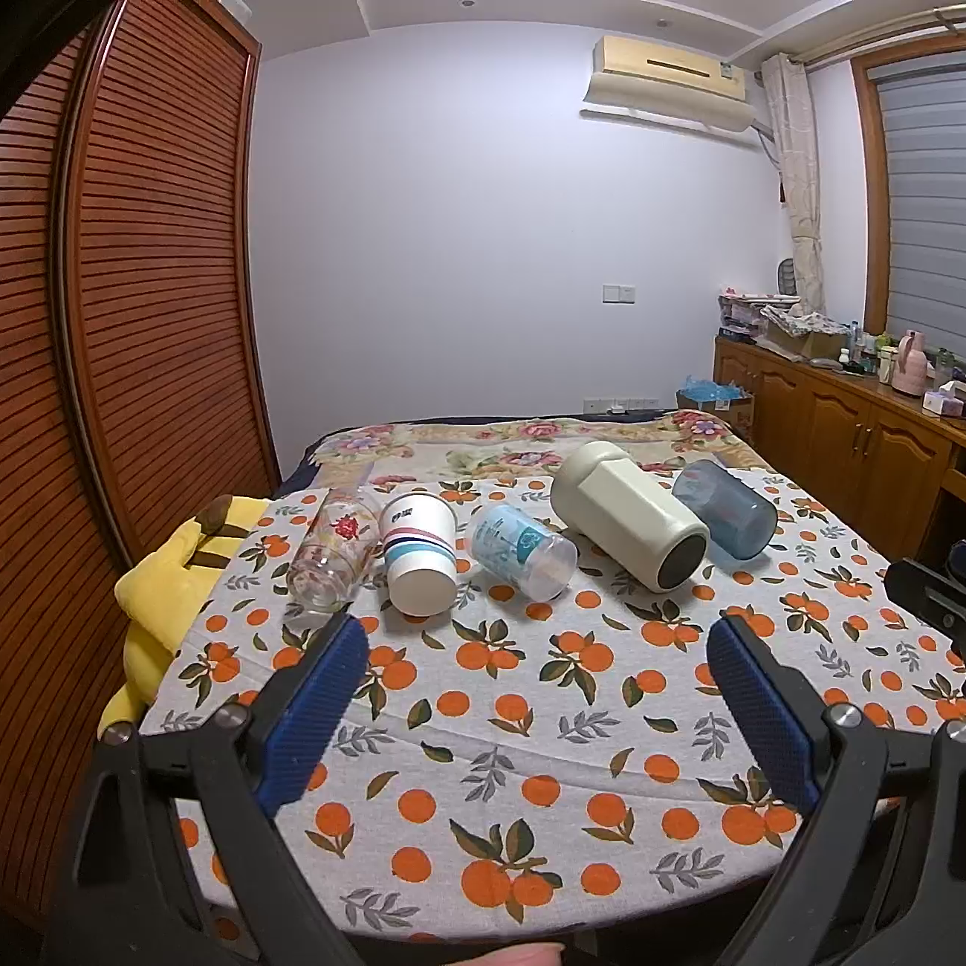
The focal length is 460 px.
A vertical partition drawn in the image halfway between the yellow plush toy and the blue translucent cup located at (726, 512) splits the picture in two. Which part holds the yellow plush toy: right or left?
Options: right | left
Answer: left
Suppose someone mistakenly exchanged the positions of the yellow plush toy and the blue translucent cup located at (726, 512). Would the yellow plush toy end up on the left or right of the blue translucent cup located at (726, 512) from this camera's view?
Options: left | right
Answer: right
